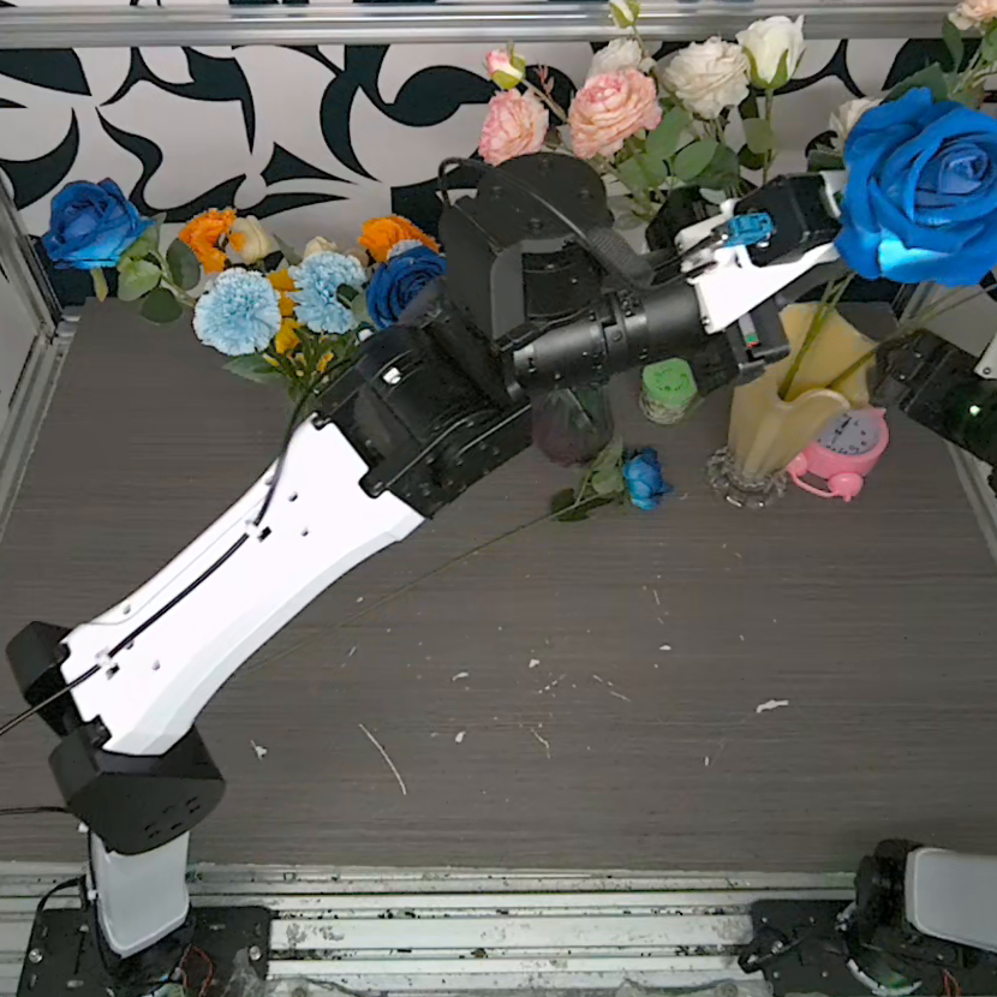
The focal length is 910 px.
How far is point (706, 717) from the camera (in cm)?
88.5
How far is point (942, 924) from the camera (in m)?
0.61
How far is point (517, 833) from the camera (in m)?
0.82
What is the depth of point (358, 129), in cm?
107.2
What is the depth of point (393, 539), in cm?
43.4
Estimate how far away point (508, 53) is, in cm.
69.9
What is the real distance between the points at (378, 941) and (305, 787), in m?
0.15
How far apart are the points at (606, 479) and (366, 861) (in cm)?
46.1
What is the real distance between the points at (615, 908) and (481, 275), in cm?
64.6
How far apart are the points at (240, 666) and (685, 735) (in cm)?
57.1
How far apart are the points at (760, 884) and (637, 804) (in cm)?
12.6
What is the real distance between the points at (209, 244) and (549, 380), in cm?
46.3
